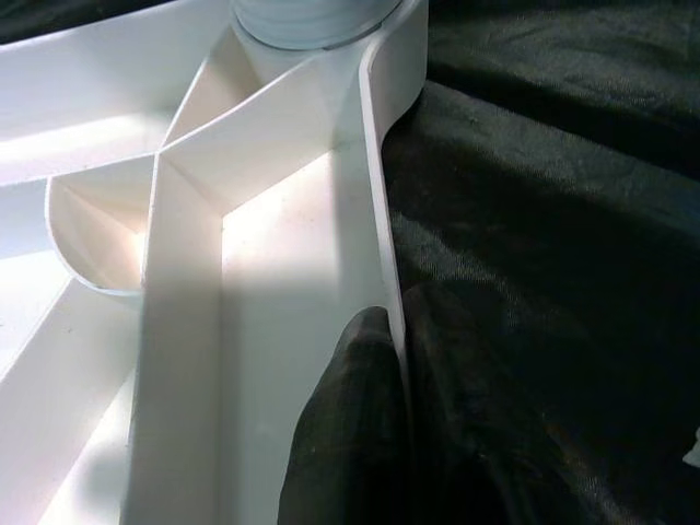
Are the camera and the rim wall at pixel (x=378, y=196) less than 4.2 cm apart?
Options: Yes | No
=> No
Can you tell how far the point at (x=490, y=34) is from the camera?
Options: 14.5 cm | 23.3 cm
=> 14.5 cm
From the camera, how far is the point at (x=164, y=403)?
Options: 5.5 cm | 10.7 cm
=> 10.7 cm
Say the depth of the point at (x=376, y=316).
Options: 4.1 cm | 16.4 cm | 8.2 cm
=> 8.2 cm
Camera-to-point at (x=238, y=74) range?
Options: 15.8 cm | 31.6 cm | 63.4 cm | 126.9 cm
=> 15.8 cm
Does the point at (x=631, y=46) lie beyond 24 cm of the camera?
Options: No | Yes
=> No
